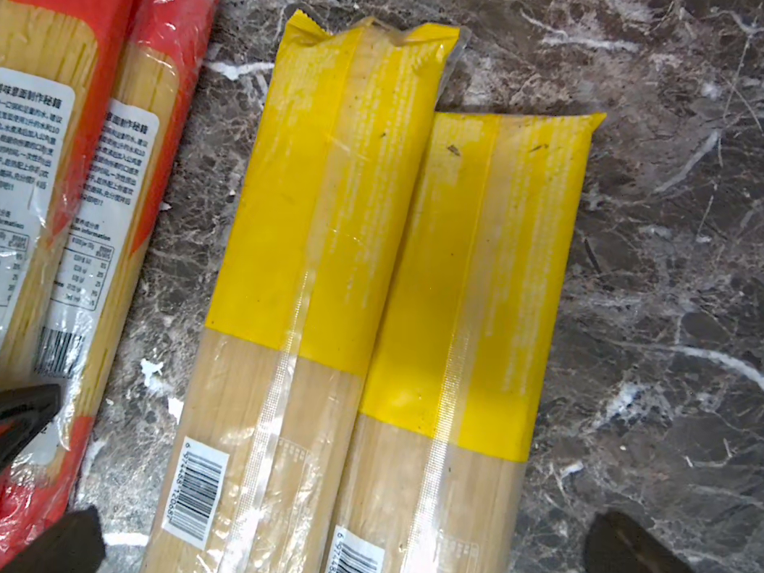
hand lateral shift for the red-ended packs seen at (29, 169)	Left 133 mm
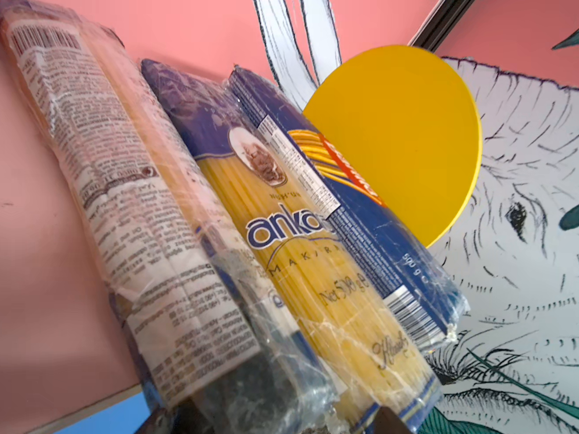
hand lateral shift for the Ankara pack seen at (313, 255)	Right 23 mm
